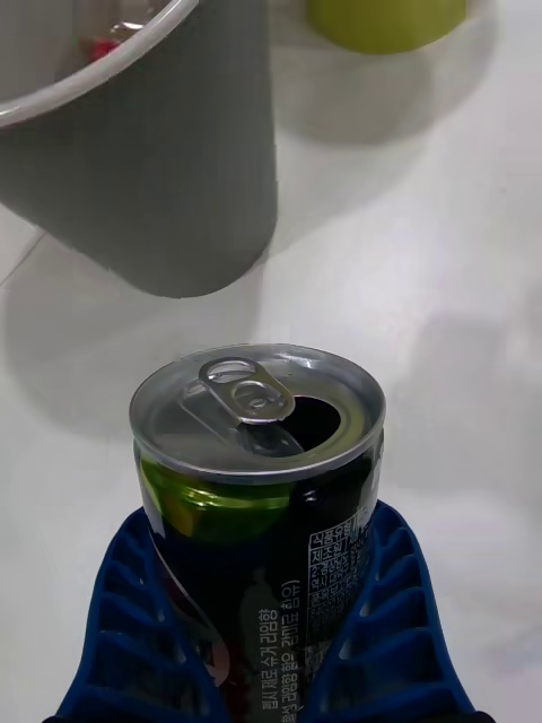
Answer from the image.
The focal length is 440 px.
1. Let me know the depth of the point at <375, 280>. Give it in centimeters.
The point at <375, 280> sits about 34.5 centimeters away.
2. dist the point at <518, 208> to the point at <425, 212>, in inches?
My estimate is 2.8 inches.
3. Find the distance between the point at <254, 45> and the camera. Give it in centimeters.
Around 19.3 centimeters.
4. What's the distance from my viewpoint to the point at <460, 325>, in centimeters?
It's roughly 32.8 centimeters from the lens.
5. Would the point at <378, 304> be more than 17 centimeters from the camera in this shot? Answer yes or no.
Yes
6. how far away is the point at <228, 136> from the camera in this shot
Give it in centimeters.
About 21.3 centimeters.
